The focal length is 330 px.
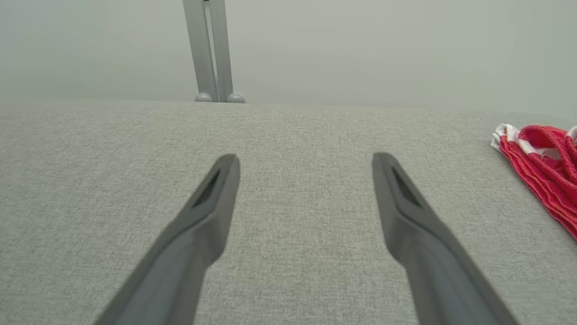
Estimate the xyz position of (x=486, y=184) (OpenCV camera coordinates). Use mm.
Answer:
(170, 19, 285)

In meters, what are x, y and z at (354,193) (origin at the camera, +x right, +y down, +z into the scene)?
(0.053, 0.025, 0.271)

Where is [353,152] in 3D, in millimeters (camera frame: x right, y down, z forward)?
(63, -10, 319)

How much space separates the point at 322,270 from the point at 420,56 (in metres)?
0.568

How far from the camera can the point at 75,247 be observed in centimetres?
22.5

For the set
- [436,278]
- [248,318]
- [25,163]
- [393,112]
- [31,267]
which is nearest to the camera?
[436,278]

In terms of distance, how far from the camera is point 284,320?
0.191 metres

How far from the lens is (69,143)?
324 millimetres

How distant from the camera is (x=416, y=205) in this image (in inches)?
3.35

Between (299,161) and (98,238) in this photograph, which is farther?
(299,161)

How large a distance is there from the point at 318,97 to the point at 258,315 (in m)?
0.570

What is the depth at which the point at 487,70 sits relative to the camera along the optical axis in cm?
65.7

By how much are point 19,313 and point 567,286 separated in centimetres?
33.0

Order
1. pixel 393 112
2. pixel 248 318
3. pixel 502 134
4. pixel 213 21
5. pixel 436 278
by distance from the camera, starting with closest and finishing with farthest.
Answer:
pixel 436 278
pixel 248 318
pixel 502 134
pixel 393 112
pixel 213 21

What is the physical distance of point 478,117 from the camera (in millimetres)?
388

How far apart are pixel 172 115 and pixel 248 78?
13.35 inches

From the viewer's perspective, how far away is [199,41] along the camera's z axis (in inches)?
25.85

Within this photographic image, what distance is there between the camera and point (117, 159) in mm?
302

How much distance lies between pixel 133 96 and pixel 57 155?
46.8 centimetres

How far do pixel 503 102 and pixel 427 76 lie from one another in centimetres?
18.1

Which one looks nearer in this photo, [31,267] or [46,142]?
[31,267]

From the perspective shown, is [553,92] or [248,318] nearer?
[248,318]

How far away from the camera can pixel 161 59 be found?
2.234 ft
